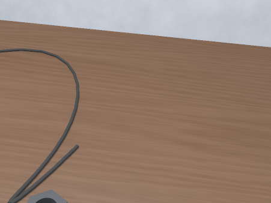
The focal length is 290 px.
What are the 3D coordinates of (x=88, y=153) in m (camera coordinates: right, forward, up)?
(-0.039, 0.242, -0.043)

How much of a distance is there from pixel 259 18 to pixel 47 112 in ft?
1.377

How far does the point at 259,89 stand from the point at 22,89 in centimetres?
26.0

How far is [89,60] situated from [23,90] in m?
0.092

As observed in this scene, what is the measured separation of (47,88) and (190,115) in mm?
152

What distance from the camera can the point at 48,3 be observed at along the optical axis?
0.545 meters

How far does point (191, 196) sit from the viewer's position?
21.8cm

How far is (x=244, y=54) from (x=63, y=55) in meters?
0.237

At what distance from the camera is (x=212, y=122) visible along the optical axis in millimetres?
284

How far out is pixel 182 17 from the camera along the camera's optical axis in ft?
1.760

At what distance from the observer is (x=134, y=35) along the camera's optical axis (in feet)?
1.380

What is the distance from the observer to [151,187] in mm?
221

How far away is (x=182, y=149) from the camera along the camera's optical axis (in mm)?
253

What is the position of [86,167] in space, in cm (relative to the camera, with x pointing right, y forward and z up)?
(-3.9, 23.0, -5.3)

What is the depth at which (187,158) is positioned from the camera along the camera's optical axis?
24.6 centimetres

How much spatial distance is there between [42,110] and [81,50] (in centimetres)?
12.5

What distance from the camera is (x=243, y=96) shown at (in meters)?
0.321

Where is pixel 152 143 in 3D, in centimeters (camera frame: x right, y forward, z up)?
(1.5, 25.6, -3.7)
